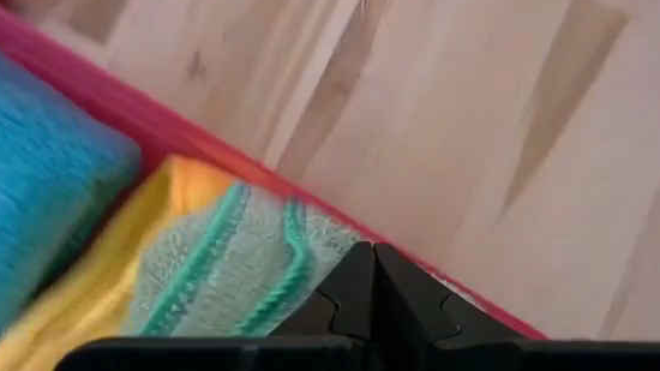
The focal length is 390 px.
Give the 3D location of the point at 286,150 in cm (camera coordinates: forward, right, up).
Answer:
(17.5, -1.9, 1.5)

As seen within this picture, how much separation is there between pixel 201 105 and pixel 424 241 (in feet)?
0.388

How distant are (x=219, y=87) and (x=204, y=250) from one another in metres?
0.081

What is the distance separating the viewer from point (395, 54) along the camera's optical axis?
18.1 centimetres

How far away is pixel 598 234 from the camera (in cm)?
18.9

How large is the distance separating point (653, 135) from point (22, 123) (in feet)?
0.897

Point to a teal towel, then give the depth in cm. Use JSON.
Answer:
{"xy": [29, 179], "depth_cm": 12.6}

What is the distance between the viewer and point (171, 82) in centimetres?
17.2

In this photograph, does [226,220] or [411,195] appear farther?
[411,195]

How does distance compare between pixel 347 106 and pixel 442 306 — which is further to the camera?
pixel 347 106

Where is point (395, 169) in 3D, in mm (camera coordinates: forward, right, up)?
(180, 30, 7)

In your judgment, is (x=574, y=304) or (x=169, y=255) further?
(x=574, y=304)

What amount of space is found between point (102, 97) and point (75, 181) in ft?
0.155

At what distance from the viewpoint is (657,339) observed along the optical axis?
0.190 m

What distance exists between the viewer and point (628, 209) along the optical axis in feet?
0.624

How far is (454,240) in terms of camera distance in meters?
0.182

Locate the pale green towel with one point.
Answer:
(282, 289)

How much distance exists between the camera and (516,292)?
184 millimetres

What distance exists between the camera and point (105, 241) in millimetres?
137
